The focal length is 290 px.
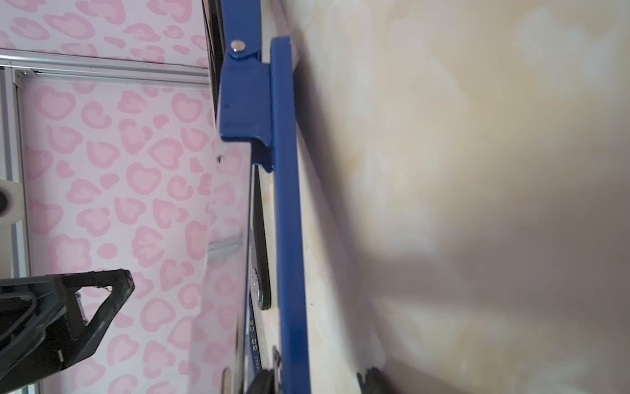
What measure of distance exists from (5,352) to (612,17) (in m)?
0.247

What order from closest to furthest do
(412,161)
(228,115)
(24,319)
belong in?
(412,161) → (228,115) → (24,319)

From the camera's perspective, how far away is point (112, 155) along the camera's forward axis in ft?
2.198

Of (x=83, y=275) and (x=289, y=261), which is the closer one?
(x=289, y=261)

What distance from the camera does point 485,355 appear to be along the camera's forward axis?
0.177ft

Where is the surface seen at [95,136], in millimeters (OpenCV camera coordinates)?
(-496, -125, 662)

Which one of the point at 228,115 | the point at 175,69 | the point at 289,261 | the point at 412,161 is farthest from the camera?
the point at 175,69

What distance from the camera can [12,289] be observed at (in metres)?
0.157

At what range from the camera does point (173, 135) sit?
2.374 feet

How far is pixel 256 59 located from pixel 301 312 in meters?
0.098

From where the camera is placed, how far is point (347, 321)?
108 mm

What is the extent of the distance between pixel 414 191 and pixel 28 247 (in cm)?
78.6

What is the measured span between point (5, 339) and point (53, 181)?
626 mm

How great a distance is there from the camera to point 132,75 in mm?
685

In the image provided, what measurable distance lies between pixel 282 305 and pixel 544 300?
0.213 ft

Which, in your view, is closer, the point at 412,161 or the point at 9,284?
the point at 412,161

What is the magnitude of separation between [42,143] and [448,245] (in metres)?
0.839

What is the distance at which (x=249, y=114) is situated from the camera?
0.115 meters

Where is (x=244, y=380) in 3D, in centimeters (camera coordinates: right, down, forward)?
(-2.1, 5.1, 8.1)

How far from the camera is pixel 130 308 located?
63.4 cm

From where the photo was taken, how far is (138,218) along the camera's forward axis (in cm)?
66.9

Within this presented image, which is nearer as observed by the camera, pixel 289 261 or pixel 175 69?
pixel 289 261

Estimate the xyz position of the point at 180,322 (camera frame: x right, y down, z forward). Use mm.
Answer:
(-321, 282, 664)
